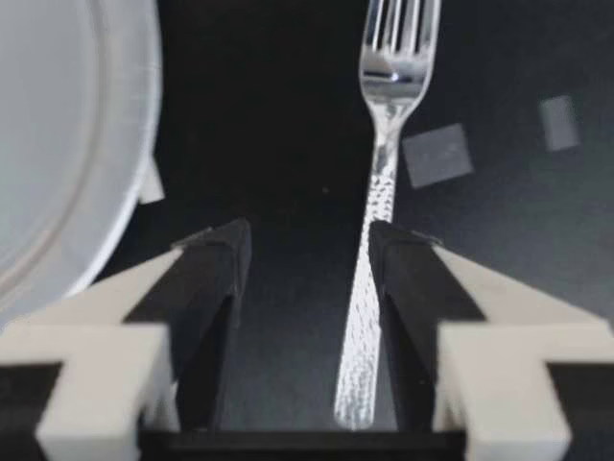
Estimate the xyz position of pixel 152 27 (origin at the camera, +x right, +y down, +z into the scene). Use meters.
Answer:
(-0.053, -0.073, 0.211)

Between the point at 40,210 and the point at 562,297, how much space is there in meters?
0.203

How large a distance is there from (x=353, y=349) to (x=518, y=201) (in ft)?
0.276

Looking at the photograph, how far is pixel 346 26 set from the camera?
0.220m

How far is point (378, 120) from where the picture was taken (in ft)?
0.736

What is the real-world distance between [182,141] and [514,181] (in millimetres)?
125

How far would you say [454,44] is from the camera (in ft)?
0.720

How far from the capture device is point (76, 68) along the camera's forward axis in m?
0.225

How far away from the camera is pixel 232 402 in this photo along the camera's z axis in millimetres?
248

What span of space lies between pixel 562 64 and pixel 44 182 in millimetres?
197

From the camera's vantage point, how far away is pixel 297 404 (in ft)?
0.809

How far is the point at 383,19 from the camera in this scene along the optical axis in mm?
217

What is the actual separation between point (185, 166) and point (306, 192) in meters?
0.047

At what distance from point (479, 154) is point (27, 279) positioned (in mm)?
178

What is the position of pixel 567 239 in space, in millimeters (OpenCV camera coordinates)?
(99, 0, 229)

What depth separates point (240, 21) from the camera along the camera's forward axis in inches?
8.75

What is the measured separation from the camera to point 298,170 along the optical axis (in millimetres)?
230

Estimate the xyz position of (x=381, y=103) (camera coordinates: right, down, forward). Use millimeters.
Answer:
(28, -50, 223)
